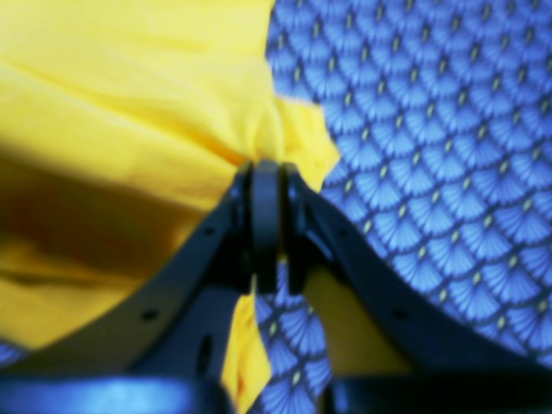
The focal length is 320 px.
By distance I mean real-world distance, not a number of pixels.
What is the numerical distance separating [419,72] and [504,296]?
166 millimetres

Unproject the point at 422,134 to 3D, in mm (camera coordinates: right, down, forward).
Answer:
(103, -51, 222)

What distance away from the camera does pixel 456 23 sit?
244mm

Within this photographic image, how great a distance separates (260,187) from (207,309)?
0.040m

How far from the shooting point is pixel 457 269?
0.671 feet

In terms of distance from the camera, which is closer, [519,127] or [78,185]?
[78,185]

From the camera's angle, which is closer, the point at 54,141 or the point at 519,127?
the point at 54,141

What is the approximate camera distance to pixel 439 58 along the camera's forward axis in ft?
0.771

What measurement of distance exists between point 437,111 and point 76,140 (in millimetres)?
233

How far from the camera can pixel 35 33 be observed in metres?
0.191

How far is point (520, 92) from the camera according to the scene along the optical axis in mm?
236

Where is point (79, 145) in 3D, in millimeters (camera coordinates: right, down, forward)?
(-104, -33, 167)

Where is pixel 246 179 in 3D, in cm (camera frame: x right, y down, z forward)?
(-1.0, -0.9, 10.3)

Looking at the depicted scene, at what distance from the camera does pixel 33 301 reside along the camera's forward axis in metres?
0.160

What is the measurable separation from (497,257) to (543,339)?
0.186ft

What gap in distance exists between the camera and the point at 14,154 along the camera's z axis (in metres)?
0.162

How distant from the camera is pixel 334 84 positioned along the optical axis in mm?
220

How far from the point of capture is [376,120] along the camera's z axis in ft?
0.719

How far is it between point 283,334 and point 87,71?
18.9cm

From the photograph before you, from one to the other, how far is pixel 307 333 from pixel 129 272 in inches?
4.16

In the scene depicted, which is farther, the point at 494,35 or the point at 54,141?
the point at 494,35
